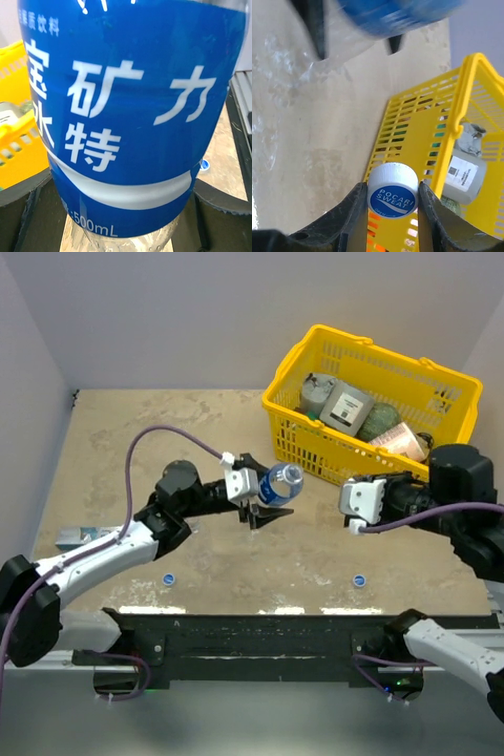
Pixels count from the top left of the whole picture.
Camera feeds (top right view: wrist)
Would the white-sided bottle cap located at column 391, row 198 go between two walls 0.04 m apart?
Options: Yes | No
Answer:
Yes
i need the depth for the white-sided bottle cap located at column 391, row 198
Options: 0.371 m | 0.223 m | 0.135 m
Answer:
0.135 m
